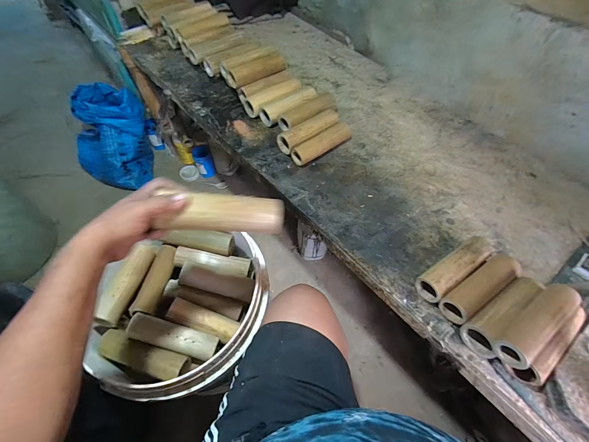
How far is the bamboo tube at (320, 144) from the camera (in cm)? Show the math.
Edges: (292, 160), (349, 128)
True span: about 17.5 cm
Apparent span = sqrt((349 - 292)^2 + (160 - 128)^2) = 65 px
Focal length: about 290 px
Distance = focal length * true span / apparent span = 290 * 17.5 / 65 = 78.1 cm
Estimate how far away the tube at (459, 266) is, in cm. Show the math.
Edges: (421, 297), (486, 240)
True span: about 17.4 cm
Apparent span = sqrt((486 - 421)^2 + (297 - 240)^2) = 86 px
Distance = focal length * true span / apparent span = 290 * 17.4 / 86 = 58.7 cm
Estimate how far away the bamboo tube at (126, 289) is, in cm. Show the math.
Edges: (149, 240), (99, 325)
True span: about 21.6 cm
Apparent span = sqrt((149 - 99)^2 + (325 - 240)^2) = 99 px
Distance = focal length * true span / apparent span = 290 * 21.6 / 99 = 63.3 cm
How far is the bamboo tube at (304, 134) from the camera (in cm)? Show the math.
Edges: (278, 148), (334, 111)
True span: about 18.3 cm
Apparent span = sqrt((334 - 278)^2 + (148 - 111)^2) = 67 px
Distance = focal length * true span / apparent span = 290 * 18.3 / 67 = 79.2 cm
